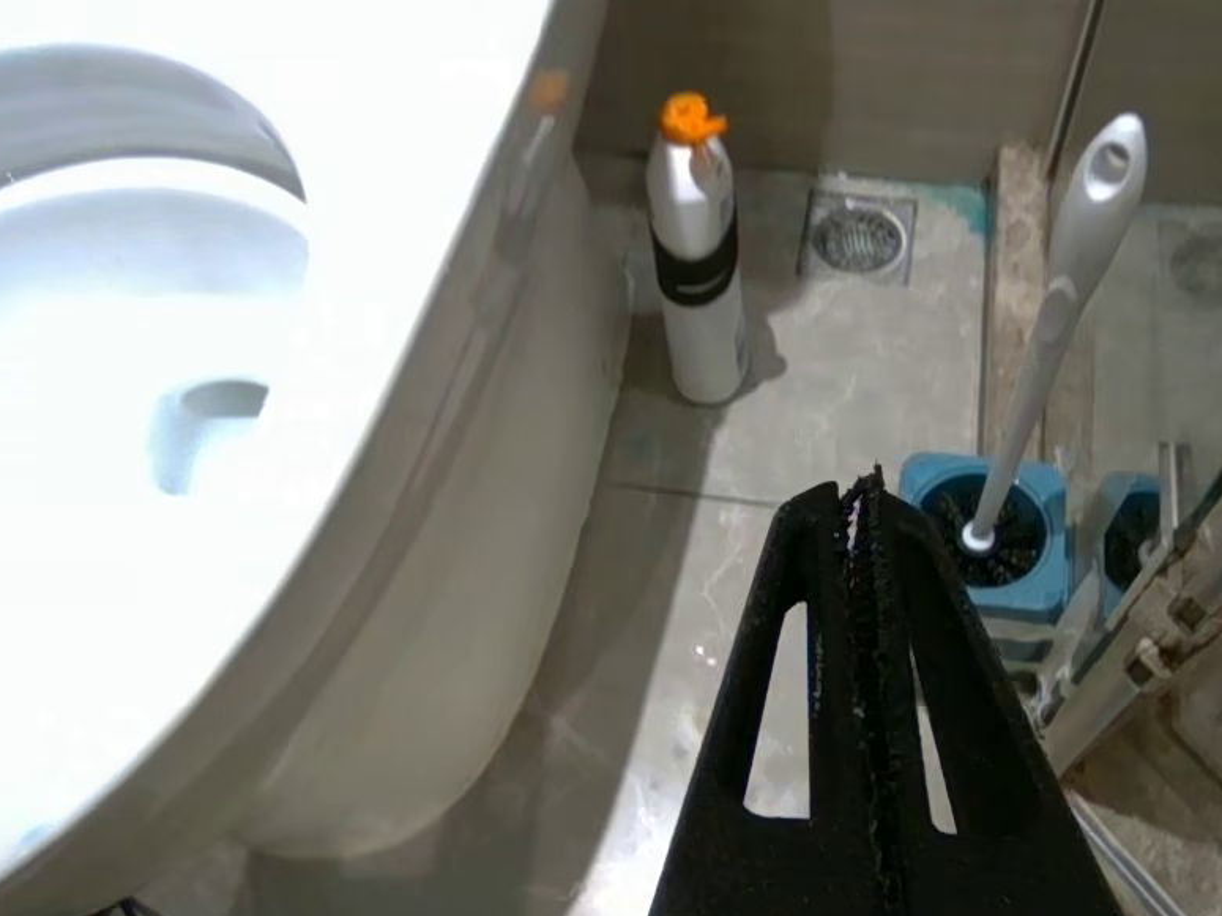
Question: The toilet bowl near (178, 286): which way does the floor drain near (858, 226) have to move to get there, right or left?
[A] left
[B] right
Answer: [A] left

Question: which way does the white bottle near (689, 175) need to move to get to the toilet bowl near (178, 286)? left or right?
[A] left
[B] right
Answer: [A] left

Question: Relative to where the toilet bowl near (178, 286) is, is the floor drain near (858, 226) farther from the lens or closer to it?
[A] farther
[B] closer
Answer: [A] farther

Question: Is the white bottle near (689, 175) more than 100 mm in width?
[A] No
[B] Yes
Answer: [A] No

Question: Does the floor drain near (858, 226) measure less than 200 mm in width?
[A] Yes
[B] No
Answer: [A] Yes

